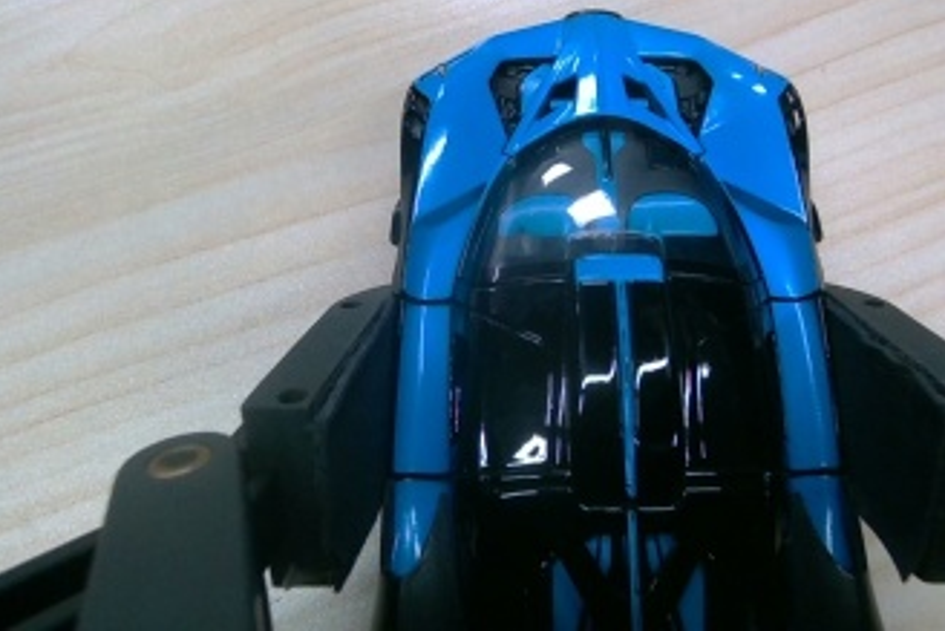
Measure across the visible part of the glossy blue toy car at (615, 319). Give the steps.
True size: about 5.5 cm
Edge pixels: (404, 319), (819, 319)
Apparent size = 819 - 404 = 415 px
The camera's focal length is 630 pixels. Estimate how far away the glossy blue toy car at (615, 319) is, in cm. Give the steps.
Depth = focal length * true size / apparent size = 630 * 5.5 / 415 = 8.3 cm
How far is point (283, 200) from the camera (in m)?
0.12
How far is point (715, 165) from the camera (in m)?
0.09
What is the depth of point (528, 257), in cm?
8.6
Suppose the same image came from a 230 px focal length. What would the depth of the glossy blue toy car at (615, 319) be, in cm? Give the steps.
Depth = focal length * true size / apparent size = 230 * 5.5 / 415 = 3.0 cm
